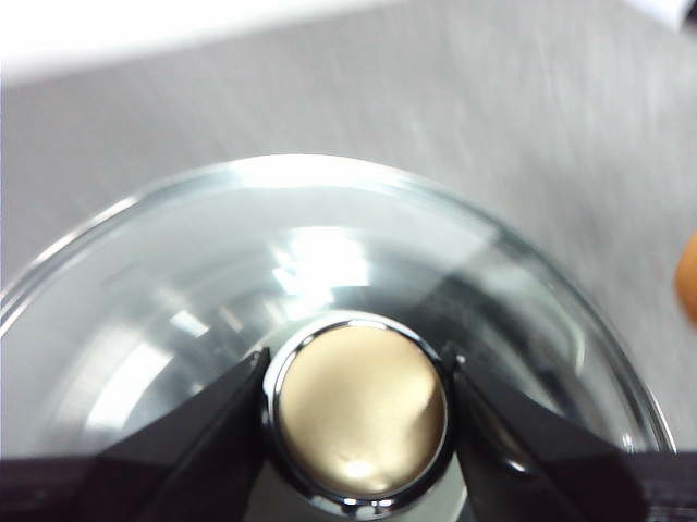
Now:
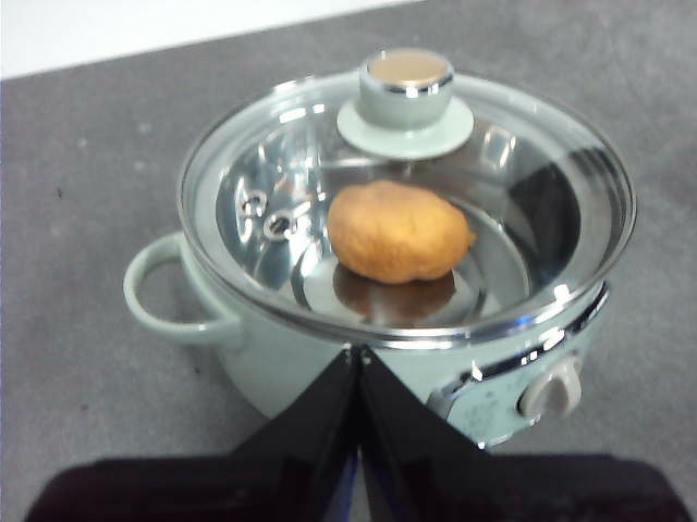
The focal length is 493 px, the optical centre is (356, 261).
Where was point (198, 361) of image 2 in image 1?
out of view
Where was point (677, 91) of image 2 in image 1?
[619, 174]
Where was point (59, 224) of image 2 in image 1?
out of view
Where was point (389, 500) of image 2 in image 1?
on the gripper
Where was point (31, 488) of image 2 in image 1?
out of view
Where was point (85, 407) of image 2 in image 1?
out of view
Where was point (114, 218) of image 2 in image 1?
out of view
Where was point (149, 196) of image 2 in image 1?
hidden
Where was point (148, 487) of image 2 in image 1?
on the gripper
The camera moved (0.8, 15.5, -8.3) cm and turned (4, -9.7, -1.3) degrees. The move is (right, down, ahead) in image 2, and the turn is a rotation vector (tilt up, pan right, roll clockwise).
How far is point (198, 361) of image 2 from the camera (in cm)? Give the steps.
In image 1: out of view, so can't triangulate
Estimated depth: about 35.4 cm
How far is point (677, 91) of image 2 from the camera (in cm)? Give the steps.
In image 1: (619, 174)
Lens distortion: small
Without the rotation = (619, 174) rotated by (-4, 9.7, 1.3) degrees = (736, 209)
Parallax in y = 209 - 91 = 118 px
Pixels from centre = 209 - 261 = -52 px
Depth = (focal length * move down - pixels from centre * move ahead) / parallax = (493 * 15.5 - (-52) * (-8.3)) / 118 = (7641.5 - 431.6) / 118 = 7209.9 / 118 = 61.1 cm
